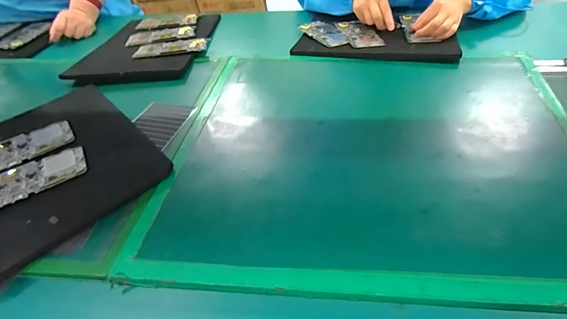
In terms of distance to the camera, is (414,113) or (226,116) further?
(226,116)

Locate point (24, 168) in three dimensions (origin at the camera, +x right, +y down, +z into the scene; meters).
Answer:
(-0.367, 0.012, 0.548)

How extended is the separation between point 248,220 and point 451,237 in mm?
246

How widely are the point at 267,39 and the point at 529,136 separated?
0.59m

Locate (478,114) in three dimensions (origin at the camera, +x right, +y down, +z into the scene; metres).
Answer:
(0.313, -0.072, 0.520)

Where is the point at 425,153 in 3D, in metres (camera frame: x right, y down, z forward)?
(0.205, -0.009, 0.479)

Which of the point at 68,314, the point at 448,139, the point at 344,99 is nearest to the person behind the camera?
the point at 68,314

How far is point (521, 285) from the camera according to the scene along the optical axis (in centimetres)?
33.1

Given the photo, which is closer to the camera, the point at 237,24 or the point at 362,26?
the point at 362,26

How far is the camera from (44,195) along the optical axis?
1.660 ft

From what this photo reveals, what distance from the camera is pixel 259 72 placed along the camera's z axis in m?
0.69

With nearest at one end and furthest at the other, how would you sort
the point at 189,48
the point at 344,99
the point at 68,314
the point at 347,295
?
the point at 347,295 < the point at 68,314 < the point at 344,99 < the point at 189,48

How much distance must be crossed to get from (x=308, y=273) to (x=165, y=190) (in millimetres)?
238

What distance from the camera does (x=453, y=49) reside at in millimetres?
639

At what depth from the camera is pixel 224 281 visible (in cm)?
39.7

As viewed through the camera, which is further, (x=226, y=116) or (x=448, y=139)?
(x=226, y=116)

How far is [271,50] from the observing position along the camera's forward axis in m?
0.78

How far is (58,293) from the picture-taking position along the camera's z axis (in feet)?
1.41

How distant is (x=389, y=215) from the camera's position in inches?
16.62

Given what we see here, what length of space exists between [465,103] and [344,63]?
0.788ft

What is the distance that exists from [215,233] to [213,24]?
0.62 m

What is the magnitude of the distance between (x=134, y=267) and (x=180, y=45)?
0.49m

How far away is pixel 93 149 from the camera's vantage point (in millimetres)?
561
